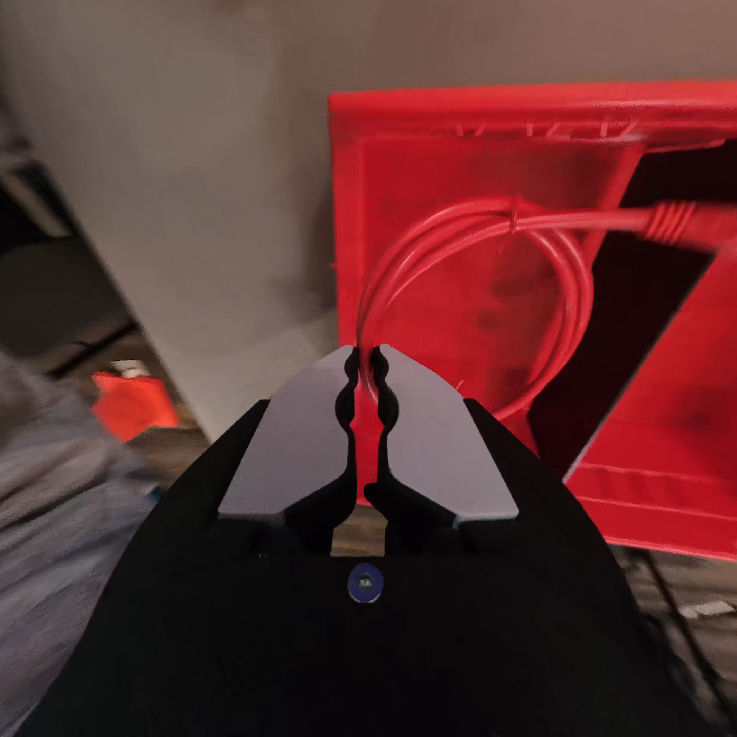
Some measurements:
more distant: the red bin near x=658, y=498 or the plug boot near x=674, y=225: red bin
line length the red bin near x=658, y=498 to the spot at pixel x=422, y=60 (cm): 30.4
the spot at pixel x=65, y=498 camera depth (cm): 22.4
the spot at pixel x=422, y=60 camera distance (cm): 15.4
